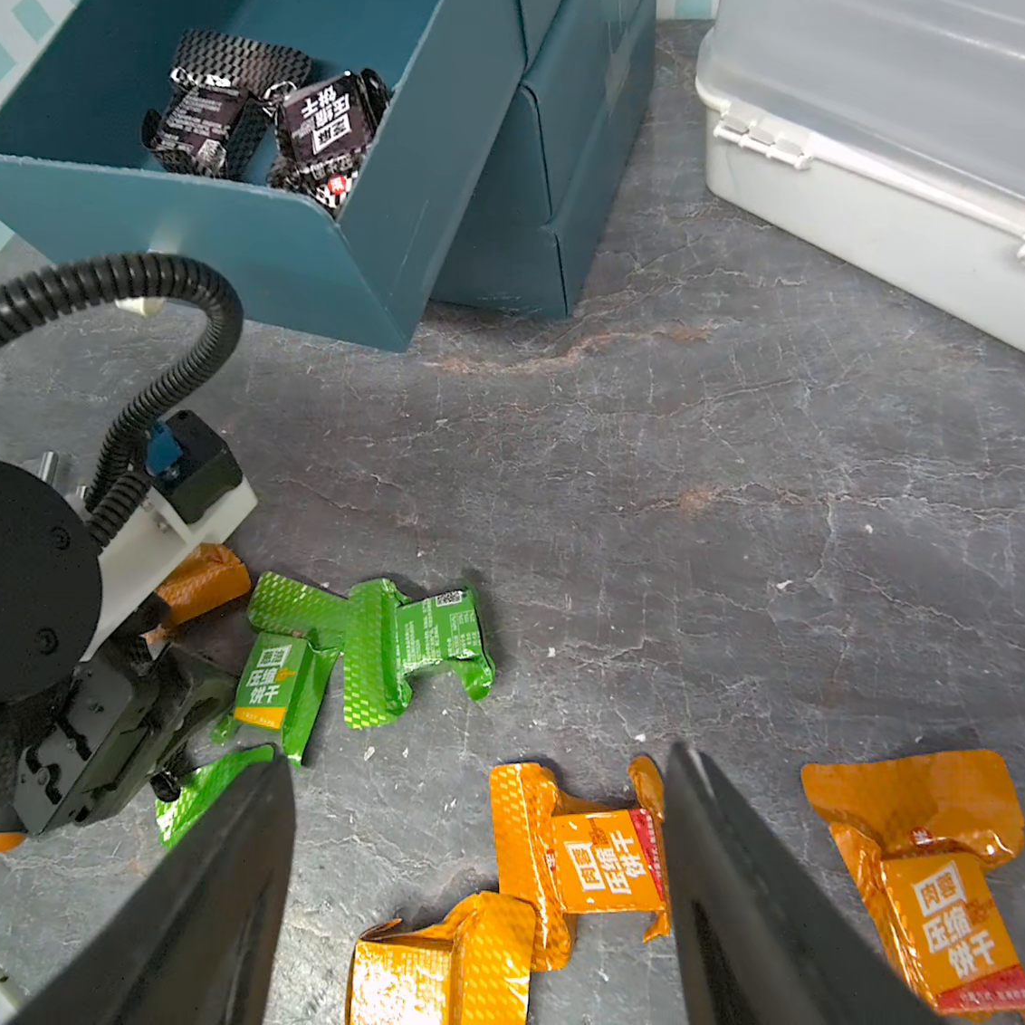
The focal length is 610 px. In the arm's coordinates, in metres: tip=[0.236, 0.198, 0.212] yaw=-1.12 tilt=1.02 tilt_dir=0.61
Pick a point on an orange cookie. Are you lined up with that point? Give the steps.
Orange cookie: at (590, 860)
Going straight down, the gripper lands at: (583, 836)
Error right in the picture ≈ 0.003 m
Error up in the picture ≈ -0.008 m
Picture right, in the arm's axes = (cos(yaw), sin(yaw)) = (cos(-1.12), sin(-1.12)) = (0.436, -0.900)
Picture up, in the arm's axes = (-sin(yaw), cos(yaw)) = (0.900, 0.436)
Move = error right × picture right + error up × picture up = 0.003 × (0.436, -0.900) + (-0.008) × (0.900, 0.436) = (-0.006, -0.006) m
Goal = tip + move = (0.236, 0.198) + (-0.006, -0.006) = (0.230, 0.192) m
Distance to move = √((-0.006)² + (-0.006)²) = 0.008 m
Lined up (within 0.02 m)? 0.008 < 0.02, so yes
